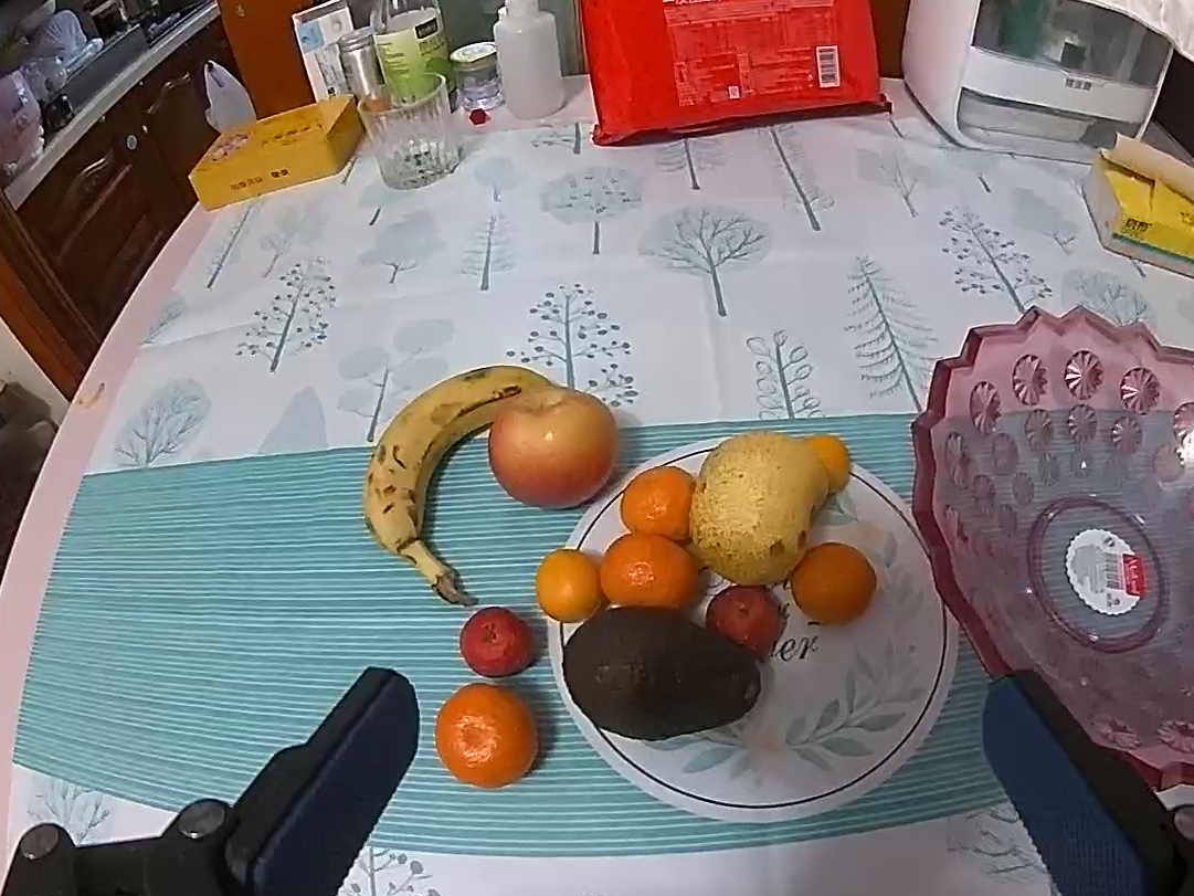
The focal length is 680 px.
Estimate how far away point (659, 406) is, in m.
0.395
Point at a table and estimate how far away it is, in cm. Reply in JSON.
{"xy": [699, 255], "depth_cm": 47.0}
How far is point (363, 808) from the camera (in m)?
0.088
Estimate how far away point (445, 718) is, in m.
0.264
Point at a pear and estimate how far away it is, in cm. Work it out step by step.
Pixel: (760, 509)
Opposite edges: (725, 577), (784, 435)
Size in the image = √((784 - 725)² + (577 - 435)²) = 154 px
True size ≈ 6.8 cm
Distance from the camera = focal length · true size / size in the image = 680 · 6.8 / 154 = 30.0 cm
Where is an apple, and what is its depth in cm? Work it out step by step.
Pixel: (552, 449)
Opposite edges: (488, 448), (619, 448)
Size in the image = 619 - 488 = 131 px
True size ≈ 6.4 cm
Distance from the camera = focal length · true size / size in the image = 680 · 6.4 / 131 = 33.2 cm
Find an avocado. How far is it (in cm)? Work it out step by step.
Pixel: (661, 675)
Opposite edges: (561, 675), (761, 675)
Size in the image = 761 - 561 = 200 px
True size ≈ 8.4 cm
Distance from the camera = focal length · true size / size in the image = 680 · 8.4 / 200 = 28.6 cm
